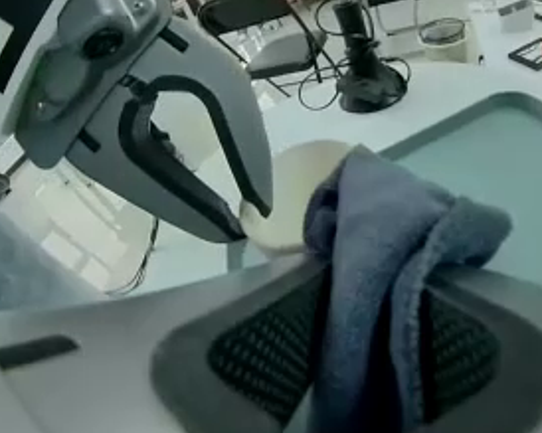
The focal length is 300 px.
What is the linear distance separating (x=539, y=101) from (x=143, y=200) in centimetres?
33.8

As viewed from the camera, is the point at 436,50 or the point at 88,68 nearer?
the point at 88,68

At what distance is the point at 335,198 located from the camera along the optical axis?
121mm

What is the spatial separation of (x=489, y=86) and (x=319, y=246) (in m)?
0.296

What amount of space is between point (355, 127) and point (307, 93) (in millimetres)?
136

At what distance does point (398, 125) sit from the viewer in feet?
0.975

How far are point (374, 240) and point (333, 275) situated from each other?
0.84 inches

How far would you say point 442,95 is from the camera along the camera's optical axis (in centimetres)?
28.9

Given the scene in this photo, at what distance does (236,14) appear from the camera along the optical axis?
1.046 metres

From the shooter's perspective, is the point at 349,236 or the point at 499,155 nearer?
the point at 349,236

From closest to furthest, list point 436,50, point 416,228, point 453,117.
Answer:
1. point 416,228
2. point 453,117
3. point 436,50

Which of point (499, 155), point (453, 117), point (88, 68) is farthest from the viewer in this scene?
point (453, 117)

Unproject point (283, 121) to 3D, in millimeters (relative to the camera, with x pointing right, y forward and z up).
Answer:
(15, 410, 131)

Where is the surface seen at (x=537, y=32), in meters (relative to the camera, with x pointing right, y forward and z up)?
(0.778, 0.533, 0.495)

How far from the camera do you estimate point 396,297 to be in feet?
0.288

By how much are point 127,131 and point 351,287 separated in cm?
12.6

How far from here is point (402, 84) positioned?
318 millimetres

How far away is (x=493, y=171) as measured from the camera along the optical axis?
21.1 cm

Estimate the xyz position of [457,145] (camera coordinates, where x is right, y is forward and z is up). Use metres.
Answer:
(0.178, 0.246, 0.060)

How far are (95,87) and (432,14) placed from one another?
2603 millimetres

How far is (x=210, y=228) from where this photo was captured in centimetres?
16.8

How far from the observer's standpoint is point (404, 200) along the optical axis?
0.092 m

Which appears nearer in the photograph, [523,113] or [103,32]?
[103,32]
